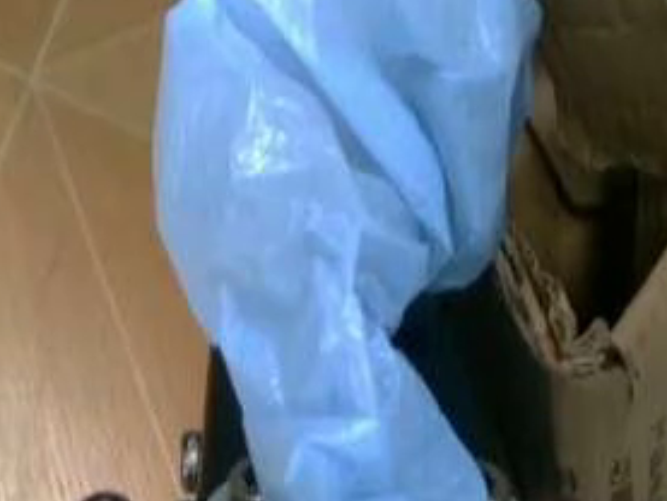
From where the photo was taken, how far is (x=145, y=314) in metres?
0.376

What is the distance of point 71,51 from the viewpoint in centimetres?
40.9

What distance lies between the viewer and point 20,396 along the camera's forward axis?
0.348 m

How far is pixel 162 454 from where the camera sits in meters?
0.361

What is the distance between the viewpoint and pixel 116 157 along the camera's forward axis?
1.302ft

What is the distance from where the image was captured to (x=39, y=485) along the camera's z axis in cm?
33.9

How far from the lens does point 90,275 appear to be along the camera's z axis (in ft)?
1.229

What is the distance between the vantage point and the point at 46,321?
1.187 feet
